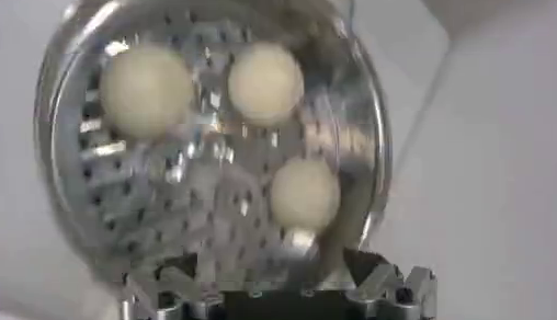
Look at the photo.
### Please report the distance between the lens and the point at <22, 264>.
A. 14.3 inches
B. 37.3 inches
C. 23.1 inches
A

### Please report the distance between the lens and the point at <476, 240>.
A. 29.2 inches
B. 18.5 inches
B

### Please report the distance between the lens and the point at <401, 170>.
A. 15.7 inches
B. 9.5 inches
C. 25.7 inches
C

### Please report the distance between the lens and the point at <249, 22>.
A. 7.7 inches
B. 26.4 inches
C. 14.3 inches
C

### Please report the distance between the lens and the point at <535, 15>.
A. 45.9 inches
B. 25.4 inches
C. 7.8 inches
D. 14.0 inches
B

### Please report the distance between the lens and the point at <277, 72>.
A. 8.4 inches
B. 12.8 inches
B

